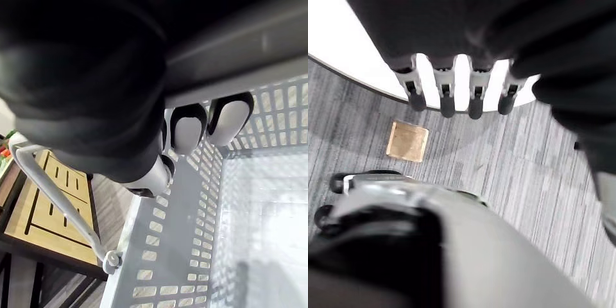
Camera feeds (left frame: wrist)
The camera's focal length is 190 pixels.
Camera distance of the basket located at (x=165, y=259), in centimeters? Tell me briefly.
The basket located at (x=165, y=259) is at a depth of 20.0 cm.
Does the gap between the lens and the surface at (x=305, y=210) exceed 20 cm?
Yes.
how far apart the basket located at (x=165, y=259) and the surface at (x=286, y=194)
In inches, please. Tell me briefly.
The estimated distance from the surface at (x=286, y=194) to the basket located at (x=165, y=259) is 8.2 in.
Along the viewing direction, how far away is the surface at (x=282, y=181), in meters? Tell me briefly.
In camera coordinates, the surface at (x=282, y=181) has a depth of 0.294 m.
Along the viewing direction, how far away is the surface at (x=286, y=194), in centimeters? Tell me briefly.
From the lens, the surface at (x=286, y=194) is about 28.6 cm away.
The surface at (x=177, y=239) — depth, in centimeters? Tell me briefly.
In this image, the depth of the surface at (x=177, y=239) is roughly 22.1 cm.
